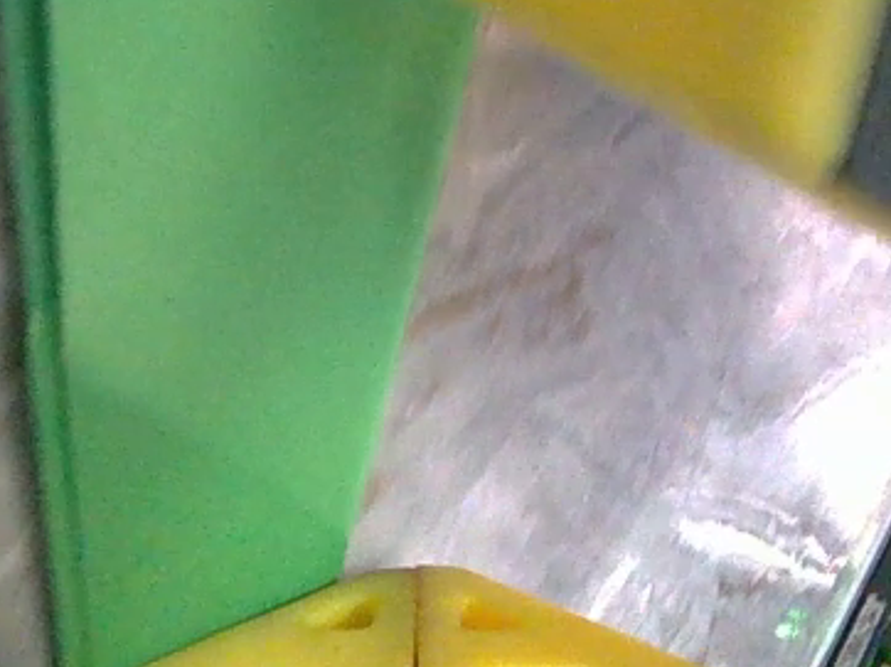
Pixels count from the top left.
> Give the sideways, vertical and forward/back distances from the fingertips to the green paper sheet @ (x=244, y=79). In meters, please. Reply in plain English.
Should be 0.012 meters to the left, 0.054 meters up and 0.001 meters back.
